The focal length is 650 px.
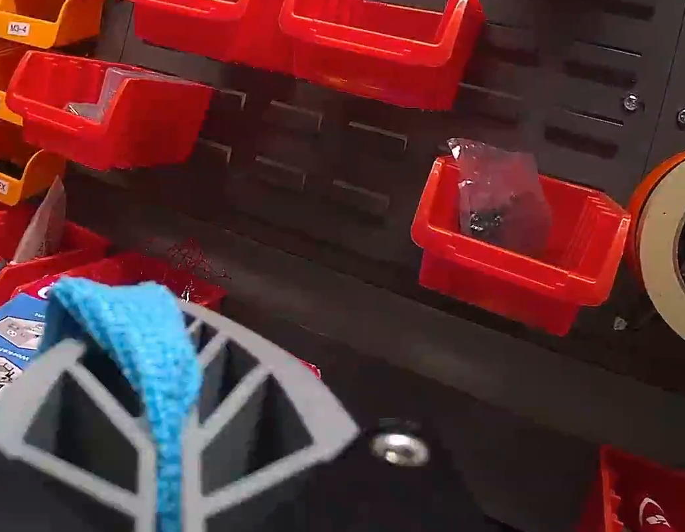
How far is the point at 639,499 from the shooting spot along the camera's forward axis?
47.1cm

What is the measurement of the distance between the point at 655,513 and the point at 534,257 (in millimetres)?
173

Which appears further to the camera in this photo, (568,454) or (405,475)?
(568,454)

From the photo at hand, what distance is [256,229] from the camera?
574mm

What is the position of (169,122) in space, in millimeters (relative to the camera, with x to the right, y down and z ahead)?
(-135, -113, 507)

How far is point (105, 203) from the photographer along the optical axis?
0.612 m

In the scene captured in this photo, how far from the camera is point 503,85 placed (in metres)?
0.504

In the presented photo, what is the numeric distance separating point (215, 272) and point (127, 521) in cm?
52.1

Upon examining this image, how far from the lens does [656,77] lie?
476 millimetres

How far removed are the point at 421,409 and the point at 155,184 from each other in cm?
30.1

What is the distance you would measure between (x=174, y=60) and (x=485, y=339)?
359 millimetres

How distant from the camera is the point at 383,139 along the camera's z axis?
21.00 inches

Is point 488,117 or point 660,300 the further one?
point 488,117

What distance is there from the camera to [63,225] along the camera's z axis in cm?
57.7

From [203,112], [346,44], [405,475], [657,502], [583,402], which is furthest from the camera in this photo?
[203,112]

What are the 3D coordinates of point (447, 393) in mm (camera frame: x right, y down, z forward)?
(79, 95, 522)

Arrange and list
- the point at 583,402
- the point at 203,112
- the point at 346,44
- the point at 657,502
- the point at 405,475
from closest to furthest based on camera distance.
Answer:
the point at 405,475 < the point at 346,44 < the point at 657,502 < the point at 583,402 < the point at 203,112

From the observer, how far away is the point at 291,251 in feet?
1.868

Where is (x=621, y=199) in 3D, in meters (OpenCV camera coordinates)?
(0.201, -0.045, 0.495)

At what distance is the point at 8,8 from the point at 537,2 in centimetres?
47.3

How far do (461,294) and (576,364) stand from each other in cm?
17.8

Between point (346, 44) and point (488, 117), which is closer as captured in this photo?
point (346, 44)

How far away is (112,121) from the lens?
0.425 metres
